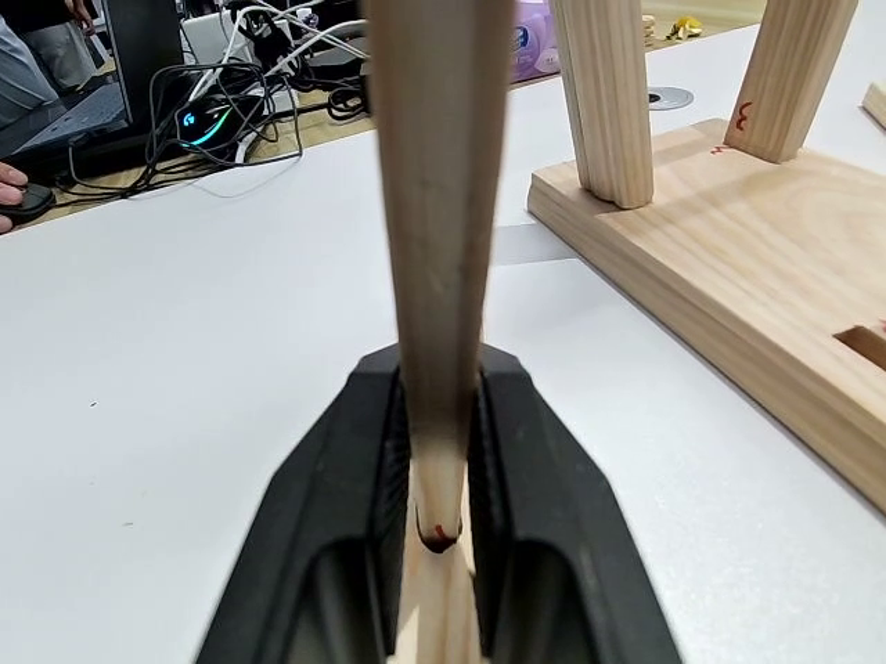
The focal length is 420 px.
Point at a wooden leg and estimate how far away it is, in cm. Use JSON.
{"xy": [800, 35], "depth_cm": 19.1}
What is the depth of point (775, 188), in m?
0.20
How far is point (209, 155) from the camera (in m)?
0.38
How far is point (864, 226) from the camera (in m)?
0.17
